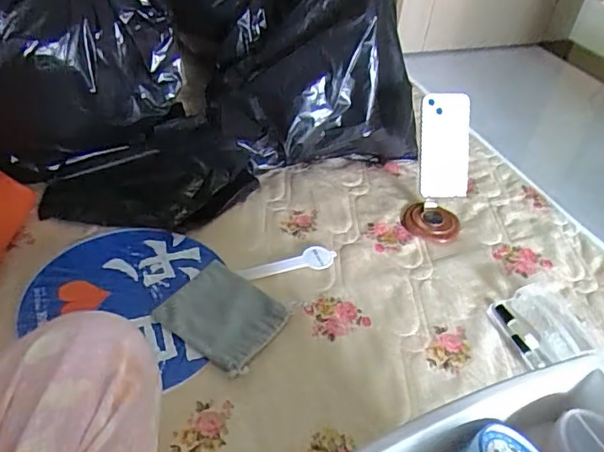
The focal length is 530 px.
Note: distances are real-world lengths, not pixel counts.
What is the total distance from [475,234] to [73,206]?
23.86 inches

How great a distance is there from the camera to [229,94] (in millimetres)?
892

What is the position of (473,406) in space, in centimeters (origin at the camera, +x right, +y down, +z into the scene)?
(9.8, 10.4, 30.2)

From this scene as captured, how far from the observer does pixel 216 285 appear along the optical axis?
26.92 inches

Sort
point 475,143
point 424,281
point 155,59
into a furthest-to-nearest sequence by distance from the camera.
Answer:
point 475,143 > point 155,59 > point 424,281

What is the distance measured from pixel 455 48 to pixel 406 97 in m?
1.632

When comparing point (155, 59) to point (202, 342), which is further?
point (155, 59)

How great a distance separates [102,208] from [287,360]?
367 mm

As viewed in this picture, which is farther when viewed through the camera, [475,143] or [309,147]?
[475,143]

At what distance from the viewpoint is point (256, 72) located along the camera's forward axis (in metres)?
0.897

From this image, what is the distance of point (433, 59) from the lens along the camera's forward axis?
229.5 cm

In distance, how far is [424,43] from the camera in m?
2.271

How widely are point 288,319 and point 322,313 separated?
0.046 meters

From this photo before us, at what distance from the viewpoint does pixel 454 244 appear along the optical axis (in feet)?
2.603

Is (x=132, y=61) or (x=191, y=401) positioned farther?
(x=132, y=61)

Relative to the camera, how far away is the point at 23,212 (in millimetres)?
757

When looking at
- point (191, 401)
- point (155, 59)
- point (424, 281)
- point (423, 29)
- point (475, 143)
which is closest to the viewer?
point (191, 401)

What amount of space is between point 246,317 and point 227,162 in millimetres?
345

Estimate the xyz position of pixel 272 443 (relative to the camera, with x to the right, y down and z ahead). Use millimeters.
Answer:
(-30, 224, 540)

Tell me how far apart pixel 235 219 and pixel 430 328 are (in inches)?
12.80

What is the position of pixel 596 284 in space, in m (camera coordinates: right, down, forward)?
(0.420, 0.084, 0.751)

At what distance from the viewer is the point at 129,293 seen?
2.218ft

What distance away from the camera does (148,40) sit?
802mm
